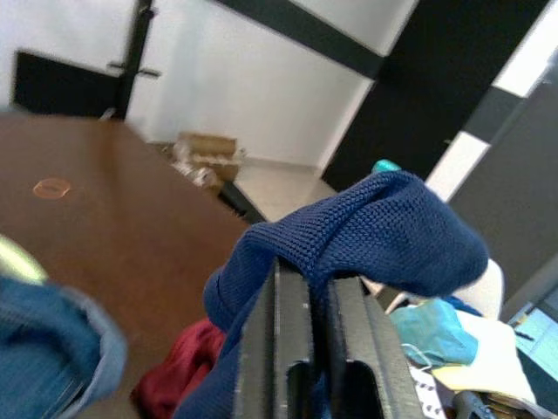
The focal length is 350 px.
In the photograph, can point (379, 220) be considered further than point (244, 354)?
Yes

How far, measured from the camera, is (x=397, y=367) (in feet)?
0.21

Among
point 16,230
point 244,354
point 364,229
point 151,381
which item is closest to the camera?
point 244,354

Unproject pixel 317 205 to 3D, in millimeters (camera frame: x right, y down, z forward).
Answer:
(11, 0, 102)

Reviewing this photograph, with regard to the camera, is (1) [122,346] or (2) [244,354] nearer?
(2) [244,354]

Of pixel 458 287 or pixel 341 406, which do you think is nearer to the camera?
pixel 341 406

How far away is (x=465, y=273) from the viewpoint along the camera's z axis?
10.3 cm

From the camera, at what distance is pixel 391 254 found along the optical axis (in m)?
0.09

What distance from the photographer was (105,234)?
21.74 inches

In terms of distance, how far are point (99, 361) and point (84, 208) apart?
1.354 ft

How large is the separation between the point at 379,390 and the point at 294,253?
0.118 ft

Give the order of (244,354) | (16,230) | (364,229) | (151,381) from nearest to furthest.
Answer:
1. (244,354)
2. (364,229)
3. (151,381)
4. (16,230)

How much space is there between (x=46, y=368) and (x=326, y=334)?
235 millimetres

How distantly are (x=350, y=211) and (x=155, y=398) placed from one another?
332 millimetres

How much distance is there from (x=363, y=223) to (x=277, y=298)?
0.03 metres

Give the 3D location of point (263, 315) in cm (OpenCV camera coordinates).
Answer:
(-0.3, 2.4, 7.5)

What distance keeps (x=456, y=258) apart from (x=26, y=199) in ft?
2.06

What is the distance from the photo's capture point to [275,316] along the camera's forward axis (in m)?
0.07

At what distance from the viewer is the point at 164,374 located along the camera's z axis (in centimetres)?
35.3

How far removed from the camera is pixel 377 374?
0.209 feet

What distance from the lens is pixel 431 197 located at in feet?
0.33

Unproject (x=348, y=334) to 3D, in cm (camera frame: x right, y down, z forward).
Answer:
(1.4, 2.6, 7.0)

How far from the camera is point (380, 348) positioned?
0.225ft
